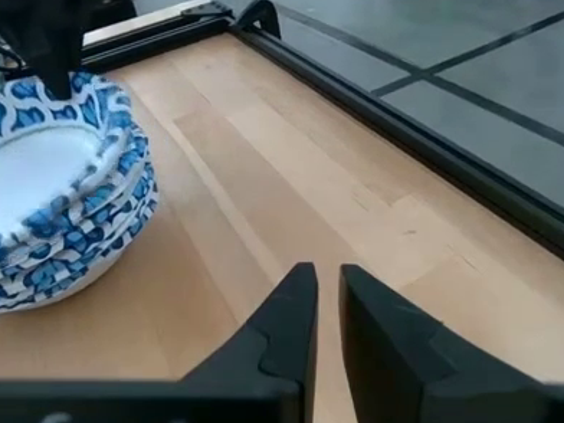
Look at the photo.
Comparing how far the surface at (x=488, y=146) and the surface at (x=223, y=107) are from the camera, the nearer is the surface at (x=223, y=107).
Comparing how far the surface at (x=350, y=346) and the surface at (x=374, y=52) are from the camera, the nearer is the surface at (x=350, y=346).
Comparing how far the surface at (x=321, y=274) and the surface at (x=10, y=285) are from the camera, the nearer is the surface at (x=10, y=285).
